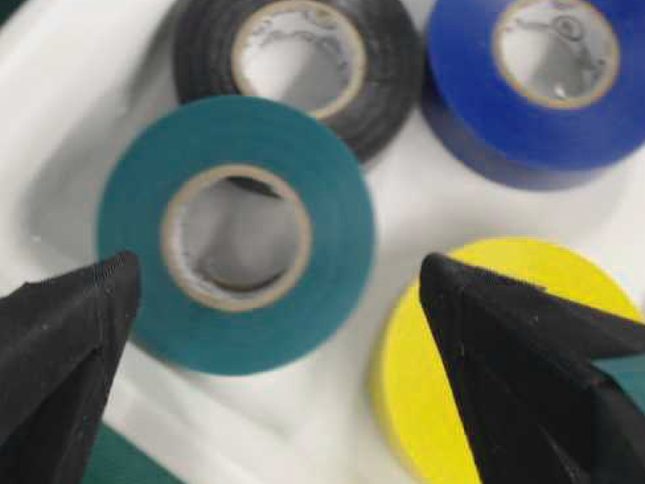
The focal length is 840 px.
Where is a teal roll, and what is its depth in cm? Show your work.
Pixel: (204, 327)
Edges: (187, 106), (290, 361)
Apparent size = √((290 − 187)² + (361 − 106)²) = 275 px
Actual size ≈ 6.9 cm
Distance from the camera = focal length × actual size / apparent size = 840 × 6.9 / 275 = 21.1 cm
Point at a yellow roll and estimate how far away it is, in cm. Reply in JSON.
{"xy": [413, 393], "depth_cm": 21.7}
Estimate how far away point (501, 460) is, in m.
0.127
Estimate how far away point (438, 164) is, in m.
0.254
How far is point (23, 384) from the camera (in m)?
0.112
